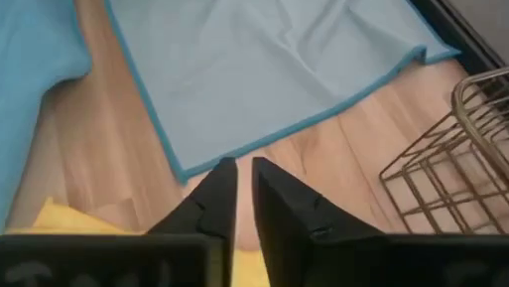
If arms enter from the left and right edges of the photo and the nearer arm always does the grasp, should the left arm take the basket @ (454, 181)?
no

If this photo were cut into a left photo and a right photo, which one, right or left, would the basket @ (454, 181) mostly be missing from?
left

